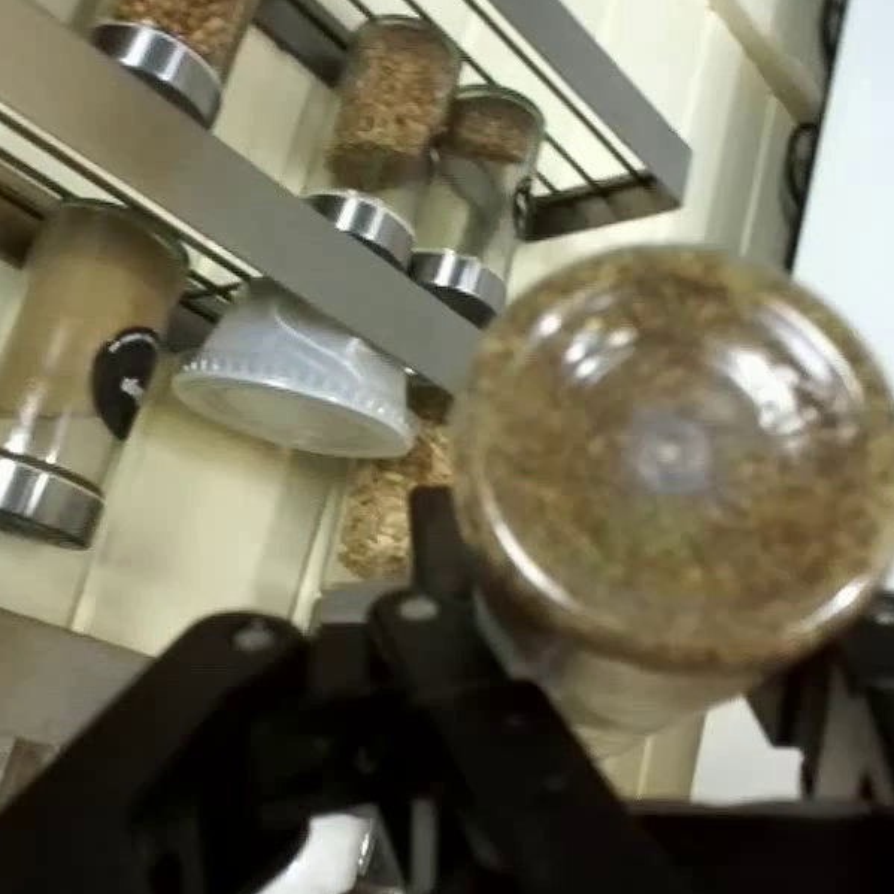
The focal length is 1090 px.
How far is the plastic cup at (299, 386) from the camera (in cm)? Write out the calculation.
Physical span ≈ 6.6 cm
Endpoints: (208, 336), (409, 447)
Apparent span = √((409 - 208)² + (447 - 336)²) = 230 px
Depth = focal length · physical span / apparent span = 1090 · 6.6 / 230 = 31.3 cm
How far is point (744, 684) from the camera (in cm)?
10.8
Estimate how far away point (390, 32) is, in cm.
38.5
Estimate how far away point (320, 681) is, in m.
0.120
